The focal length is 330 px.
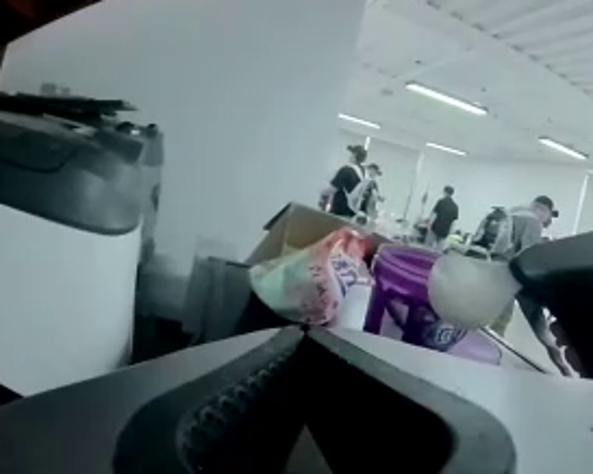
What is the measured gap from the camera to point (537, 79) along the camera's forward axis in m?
2.617

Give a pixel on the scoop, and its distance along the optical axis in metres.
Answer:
[468,290], 0.181 metres

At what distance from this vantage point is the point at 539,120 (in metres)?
3.753

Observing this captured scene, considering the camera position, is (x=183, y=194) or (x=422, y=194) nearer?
(x=183, y=194)

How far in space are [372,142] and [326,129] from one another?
324.4cm

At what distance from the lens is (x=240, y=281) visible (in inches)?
26.25

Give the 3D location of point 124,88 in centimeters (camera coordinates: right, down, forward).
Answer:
(-80.6, -65.9, 131.1)

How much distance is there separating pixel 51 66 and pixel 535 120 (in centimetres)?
529.6

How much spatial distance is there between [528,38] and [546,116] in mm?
1982

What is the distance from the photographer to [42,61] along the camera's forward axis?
1.175 metres

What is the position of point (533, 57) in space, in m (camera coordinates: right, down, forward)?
(2.261, -1.587, 2.368)

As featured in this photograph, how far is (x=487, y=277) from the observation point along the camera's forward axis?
18.4 centimetres

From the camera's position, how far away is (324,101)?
5.163ft

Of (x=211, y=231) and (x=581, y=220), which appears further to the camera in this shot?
(x=581, y=220)

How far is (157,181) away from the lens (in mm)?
1205

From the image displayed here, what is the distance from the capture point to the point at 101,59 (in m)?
1.240

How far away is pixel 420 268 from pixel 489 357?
269mm
